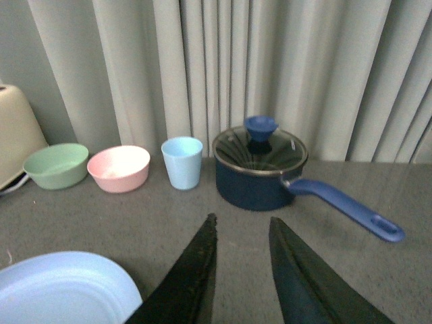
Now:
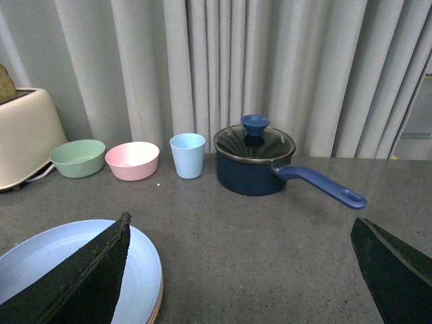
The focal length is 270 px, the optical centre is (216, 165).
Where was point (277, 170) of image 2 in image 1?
[287, 184]
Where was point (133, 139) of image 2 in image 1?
[121, 140]
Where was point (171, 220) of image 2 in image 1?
[162, 244]
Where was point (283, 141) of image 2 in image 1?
[294, 147]
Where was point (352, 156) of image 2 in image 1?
[369, 160]
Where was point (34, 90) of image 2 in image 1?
[4, 87]
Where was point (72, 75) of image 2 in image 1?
[49, 70]
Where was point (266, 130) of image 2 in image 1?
[273, 134]
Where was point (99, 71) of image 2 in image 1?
[80, 66]
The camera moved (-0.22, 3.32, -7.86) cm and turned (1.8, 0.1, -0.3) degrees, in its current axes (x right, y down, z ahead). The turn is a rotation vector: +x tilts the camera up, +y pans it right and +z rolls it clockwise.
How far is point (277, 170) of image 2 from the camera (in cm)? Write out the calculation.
In image 1: (287, 184)
Lens distortion: small
Without the rotation = (287, 184) rotated by (-1.8, -0.1, 0.3) degrees = (287, 193)
Parallax in y = 193 - 170 = 23 px
Pixels from centre = 193 - 165 = 28 px
Depth = (focal length · move down - pixels from centre · move ahead) / parallax = (270 · 3.32 - 28 · (-7.86)) / 23 = (896.4 - (-220.08)) / 23 = 1116.48 / 23 = 48.5 cm
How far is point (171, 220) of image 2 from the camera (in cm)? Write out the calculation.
In image 1: (162, 244)
Lens distortion: small
Without the rotation = (162, 244) rotated by (-1.8, -0.1, 0.3) degrees = (161, 253)
Parallax in y = 253 - 220 = 33 px
Pixels from centre = 253 - 165 = 88 px
Depth = (focal length · move down - pixels from centre · move ahead) / parallax = (270 · 3.32 - 88 · (-7.86)) / 33 = (896.4 - (-691.68)) / 33 = 1588.08 / 33 = 48.1 cm
